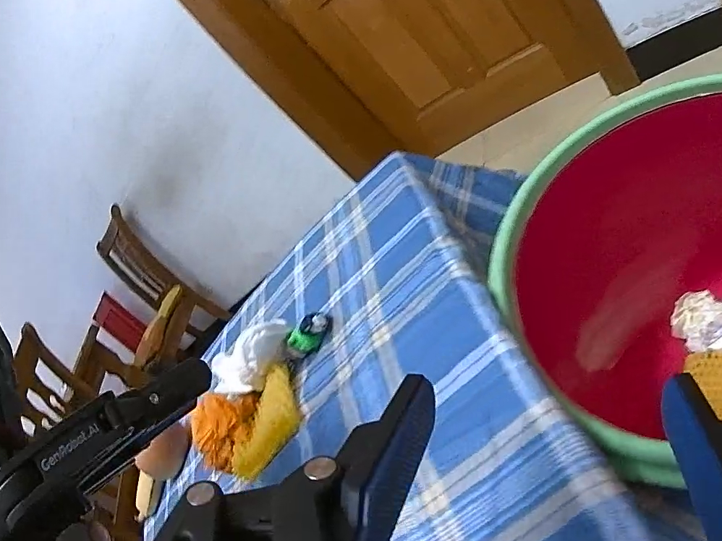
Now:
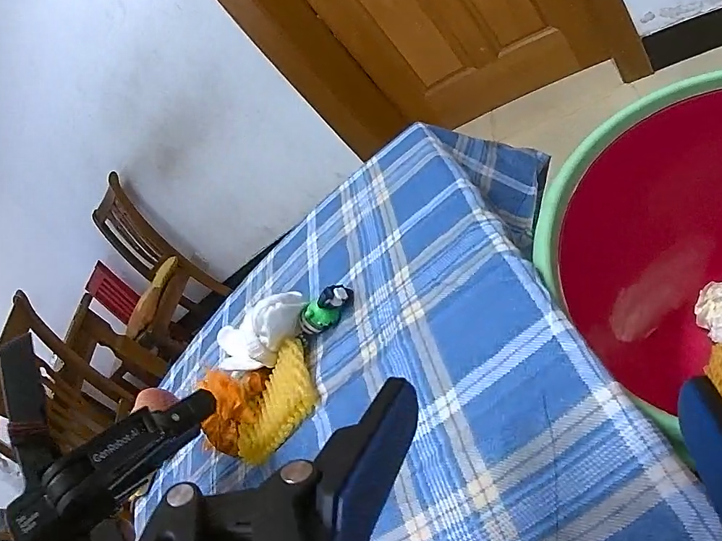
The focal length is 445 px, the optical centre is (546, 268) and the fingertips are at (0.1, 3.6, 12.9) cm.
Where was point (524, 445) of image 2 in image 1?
[470, 456]
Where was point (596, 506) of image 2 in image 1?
[528, 514]
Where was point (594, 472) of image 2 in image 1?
[527, 482]
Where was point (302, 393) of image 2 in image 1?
[286, 414]
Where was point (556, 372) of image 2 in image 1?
[498, 389]
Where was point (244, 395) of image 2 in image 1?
[239, 416]
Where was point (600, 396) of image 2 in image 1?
[535, 411]
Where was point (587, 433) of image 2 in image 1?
[523, 445]
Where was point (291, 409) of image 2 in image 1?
[277, 428]
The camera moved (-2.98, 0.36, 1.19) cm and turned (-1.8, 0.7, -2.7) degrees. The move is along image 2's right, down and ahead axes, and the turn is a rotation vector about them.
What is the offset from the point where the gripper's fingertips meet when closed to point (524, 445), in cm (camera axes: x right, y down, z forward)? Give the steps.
Same point in image 1: (470, 456)
Lens distortion: too large to triangulate
Depth ≈ 16.6 cm
Right of the camera ≈ -0.8 cm
Down from the camera ≈ 7.0 cm
From the fingertips = (right, down, depth) − fingertips = (-0.8, 7.0, 16.6) − (0.1, 3.6, 12.9) = (-0.9, 3.4, 3.7) cm
Between the fingers? no
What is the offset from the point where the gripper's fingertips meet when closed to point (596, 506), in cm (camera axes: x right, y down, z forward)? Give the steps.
Same point in image 1: (528, 514)
Lens distortion: too large to triangulate
Depth ≈ 13.9 cm
Right of the camera ≈ 1.8 cm
Down from the camera ≈ 8.3 cm
From the fingertips = (right, down, depth) − fingertips = (1.8, 8.3, 13.9) − (0.1, 3.6, 12.9) = (1.7, 4.7, 1.0) cm
Between the fingers? no
